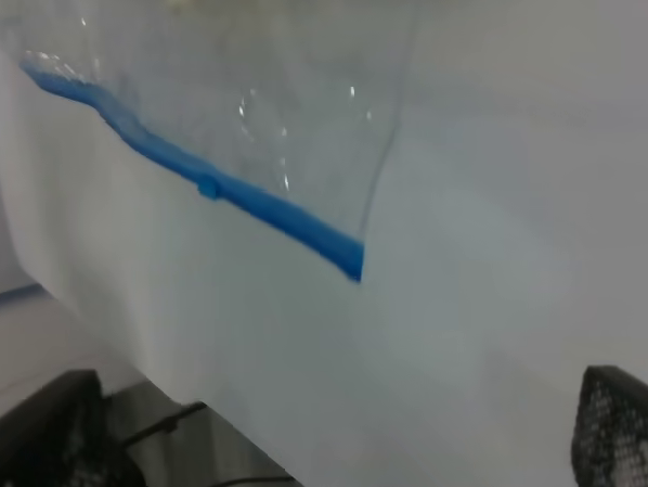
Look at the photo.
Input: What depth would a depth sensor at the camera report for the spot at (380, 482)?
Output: ~0.320 metres
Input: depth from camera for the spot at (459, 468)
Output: ~0.275 metres
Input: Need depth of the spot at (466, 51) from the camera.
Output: ~0.226 metres
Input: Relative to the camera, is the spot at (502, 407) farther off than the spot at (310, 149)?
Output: no
